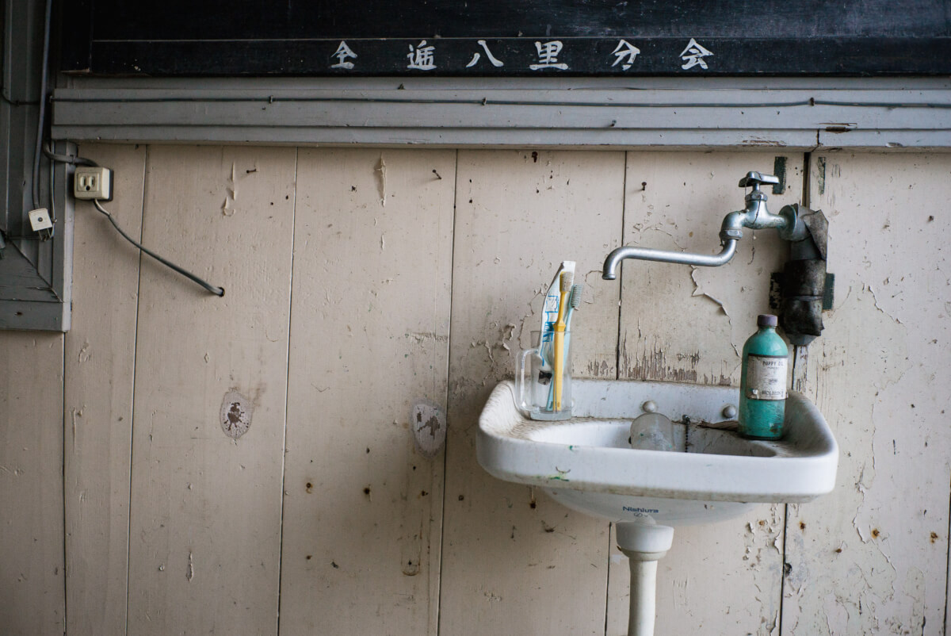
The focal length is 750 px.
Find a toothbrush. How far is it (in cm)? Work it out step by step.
Pixel: (561, 336)
Edge pixels: (555, 411), (566, 271)
Size in the image = √((566 - 555)² + (411 - 271)²) = 140 px
Real size ≈ 18.3 cm
Distance from the camera = focal length · real size / size in the image = 750 · 18.3 / 140 = 98.0 cm
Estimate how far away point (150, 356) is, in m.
1.158
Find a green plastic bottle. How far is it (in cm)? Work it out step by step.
Pixel: (764, 382)
Edge pixels: (760, 439), (767, 314)
Size in the image = √((767 - 760)² + (439 - 314)²) = 125 px
Real size ≈ 15.3 cm
Distance from the camera = focal length · real size / size in the image = 750 · 15.3 / 125 = 91.8 cm
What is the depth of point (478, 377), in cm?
110.2
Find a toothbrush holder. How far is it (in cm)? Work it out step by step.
Pixel: (543, 380)
Edge pixels: (542, 419), (547, 332)
Size in the image = √((547 - 542)² + (419 - 332)²) = 87 px
Real size ≈ 11.6 cm
Distance from the camera = focal length · real size / size in the image = 750 · 11.6 / 87 = 100.0 cm
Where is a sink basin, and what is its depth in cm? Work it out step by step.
Pixel: (656, 477)
Edge pixels: (476, 442), (836, 463)
Size in the image = √((836 - 476)² + (463 - 442)²) = 361 px
Real size ≈ 39.1 cm
Distance from the camera = focal length · real size / size in the image = 750 · 39.1 / 361 = 81.2 cm
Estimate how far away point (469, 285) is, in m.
1.102
